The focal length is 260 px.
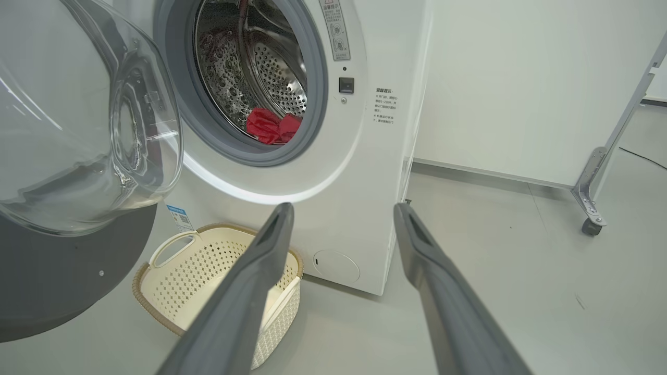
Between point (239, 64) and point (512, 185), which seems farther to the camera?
point (512, 185)

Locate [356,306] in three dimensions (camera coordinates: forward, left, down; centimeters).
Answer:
(58.1, -5.5, 23.1)

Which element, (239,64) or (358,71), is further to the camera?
(239,64)

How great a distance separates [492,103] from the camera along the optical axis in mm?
808

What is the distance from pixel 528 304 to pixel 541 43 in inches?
27.91

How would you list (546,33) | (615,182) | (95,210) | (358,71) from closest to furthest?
1. (95,210)
2. (358,71)
3. (546,33)
4. (615,182)

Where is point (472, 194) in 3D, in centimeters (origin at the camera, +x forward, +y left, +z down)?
(95.5, -53.1, -4.3)

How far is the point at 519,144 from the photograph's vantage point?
84.4 cm

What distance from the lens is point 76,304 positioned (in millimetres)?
266

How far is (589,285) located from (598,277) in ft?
0.173

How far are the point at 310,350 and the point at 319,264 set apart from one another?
0.572 ft

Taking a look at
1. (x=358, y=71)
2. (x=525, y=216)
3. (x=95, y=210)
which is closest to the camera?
(x=95, y=210)

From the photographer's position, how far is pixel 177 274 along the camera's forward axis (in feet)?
1.767

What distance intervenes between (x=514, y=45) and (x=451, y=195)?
49.4 centimetres

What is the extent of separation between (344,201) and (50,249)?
0.374 metres

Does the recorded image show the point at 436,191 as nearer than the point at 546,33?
No

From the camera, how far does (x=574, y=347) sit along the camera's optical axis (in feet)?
1.617

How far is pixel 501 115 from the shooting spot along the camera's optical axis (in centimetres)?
81.7

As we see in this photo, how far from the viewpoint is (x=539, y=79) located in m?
0.730

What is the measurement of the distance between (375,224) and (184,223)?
51.5 cm

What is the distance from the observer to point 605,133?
74.0 centimetres

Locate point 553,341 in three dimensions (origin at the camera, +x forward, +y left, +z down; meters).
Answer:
(0.504, -0.461, 0.284)

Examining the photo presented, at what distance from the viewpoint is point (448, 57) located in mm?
779
